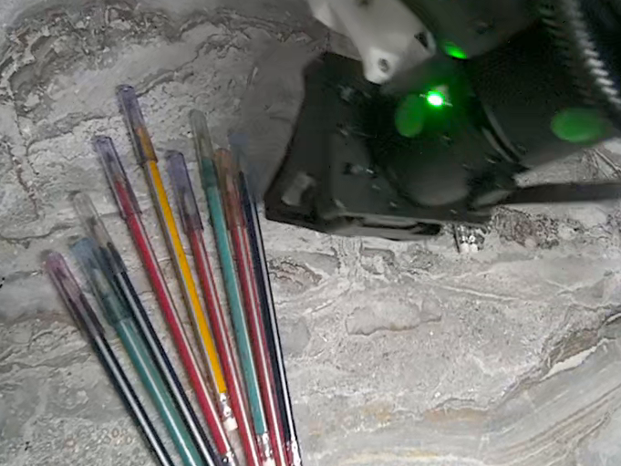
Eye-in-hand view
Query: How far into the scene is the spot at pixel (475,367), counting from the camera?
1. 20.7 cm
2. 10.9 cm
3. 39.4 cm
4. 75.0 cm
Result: 3. 39.4 cm
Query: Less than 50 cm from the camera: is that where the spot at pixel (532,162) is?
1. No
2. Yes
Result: 2. Yes
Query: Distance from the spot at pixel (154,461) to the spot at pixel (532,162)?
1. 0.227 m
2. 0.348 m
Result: 1. 0.227 m
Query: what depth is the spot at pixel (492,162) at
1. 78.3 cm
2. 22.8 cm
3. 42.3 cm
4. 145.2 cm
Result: 2. 22.8 cm
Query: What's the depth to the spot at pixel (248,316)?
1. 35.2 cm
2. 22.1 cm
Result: 1. 35.2 cm
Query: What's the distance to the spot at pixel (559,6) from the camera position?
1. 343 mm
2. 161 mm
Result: 2. 161 mm
